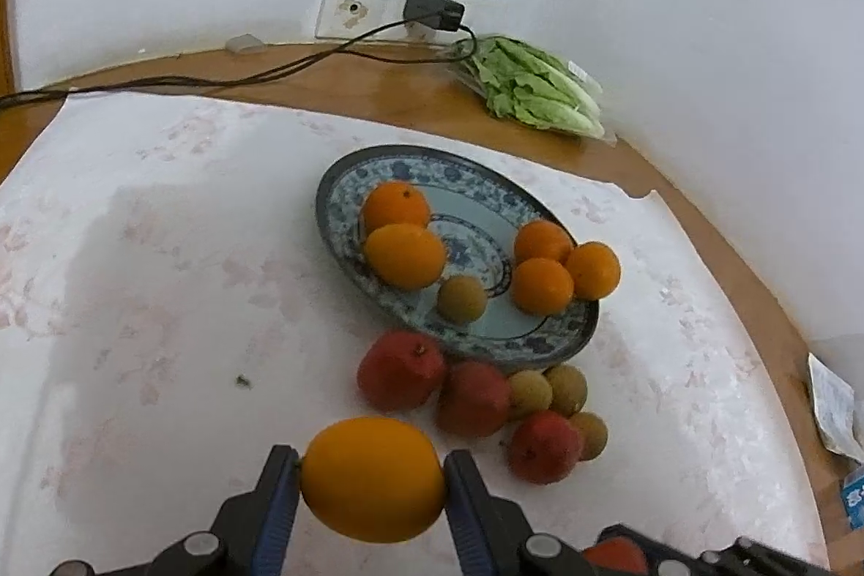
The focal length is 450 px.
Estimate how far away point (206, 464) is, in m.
0.153
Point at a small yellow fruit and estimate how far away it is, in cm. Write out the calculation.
Position in the image: (371, 476)
Opposite edges: (300, 480), (443, 480)
Size in pixels = 443 - 300 = 143 px
True size ≈ 3.6 cm
Depth = focal length * true size / size in pixels = 450 * 3.6 / 143 = 11.3 cm
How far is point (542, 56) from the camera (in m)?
0.442
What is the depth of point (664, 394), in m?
0.250
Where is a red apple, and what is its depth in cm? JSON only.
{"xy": [546, 446], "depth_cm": 17.0}
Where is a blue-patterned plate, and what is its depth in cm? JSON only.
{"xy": [477, 208], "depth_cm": 29.0}
